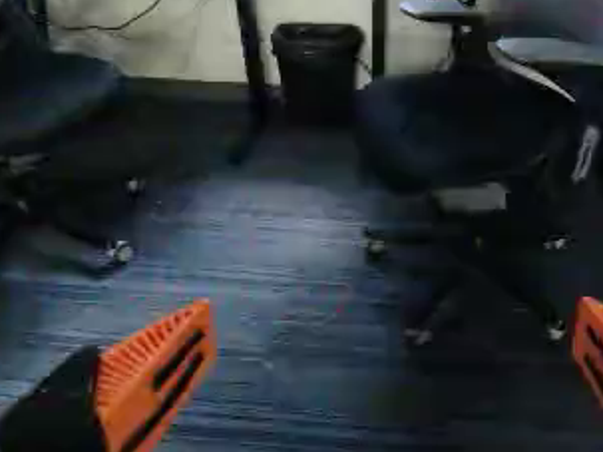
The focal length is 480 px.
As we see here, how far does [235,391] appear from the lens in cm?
116.7

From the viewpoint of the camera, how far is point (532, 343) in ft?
3.794

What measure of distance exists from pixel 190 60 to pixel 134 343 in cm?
240.9

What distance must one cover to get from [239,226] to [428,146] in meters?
0.844

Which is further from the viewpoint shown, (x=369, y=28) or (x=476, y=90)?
(x=369, y=28)

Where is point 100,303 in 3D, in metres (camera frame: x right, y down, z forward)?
(-0.537, 0.209, 1.425)

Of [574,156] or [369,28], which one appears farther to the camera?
[369,28]

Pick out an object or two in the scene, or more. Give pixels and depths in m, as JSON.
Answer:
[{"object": "bin", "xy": [319, 70], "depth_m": 1.968}]

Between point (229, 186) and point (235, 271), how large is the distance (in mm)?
471

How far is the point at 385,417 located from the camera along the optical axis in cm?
106.6

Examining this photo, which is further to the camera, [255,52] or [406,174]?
[255,52]

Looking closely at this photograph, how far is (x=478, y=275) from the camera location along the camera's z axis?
4.421 feet

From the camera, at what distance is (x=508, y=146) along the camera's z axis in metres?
0.931

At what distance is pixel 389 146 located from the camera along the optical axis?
994mm

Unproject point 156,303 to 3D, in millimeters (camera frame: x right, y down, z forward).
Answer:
(-387, 210, 1403)

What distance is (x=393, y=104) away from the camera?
1.108m

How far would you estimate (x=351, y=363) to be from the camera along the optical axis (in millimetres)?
1185

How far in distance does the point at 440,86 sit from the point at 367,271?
0.581m
